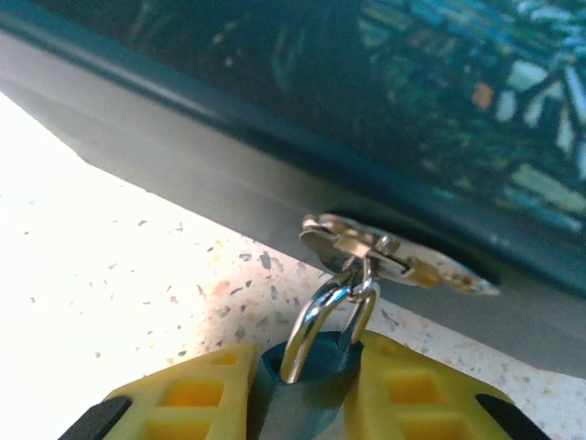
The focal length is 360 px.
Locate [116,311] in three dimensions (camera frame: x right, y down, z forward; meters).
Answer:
(-0.048, 0.024, 0.097)

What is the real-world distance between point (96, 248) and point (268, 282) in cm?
4.9

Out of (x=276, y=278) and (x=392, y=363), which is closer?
(x=392, y=363)

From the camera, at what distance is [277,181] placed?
53 mm

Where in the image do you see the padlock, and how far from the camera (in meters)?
(295,408), 0.074 meters

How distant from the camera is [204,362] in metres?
0.077

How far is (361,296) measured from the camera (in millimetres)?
68

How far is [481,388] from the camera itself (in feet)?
0.215

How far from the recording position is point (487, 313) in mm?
72

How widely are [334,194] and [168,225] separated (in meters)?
0.069

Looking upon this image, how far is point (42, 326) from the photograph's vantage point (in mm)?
94

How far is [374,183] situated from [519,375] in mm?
100

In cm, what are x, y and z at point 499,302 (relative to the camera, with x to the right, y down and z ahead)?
(3.6, 1.4, 6.2)

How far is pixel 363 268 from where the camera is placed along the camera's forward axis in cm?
6.4

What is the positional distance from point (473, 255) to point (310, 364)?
1.70 inches

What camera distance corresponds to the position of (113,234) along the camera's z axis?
101mm
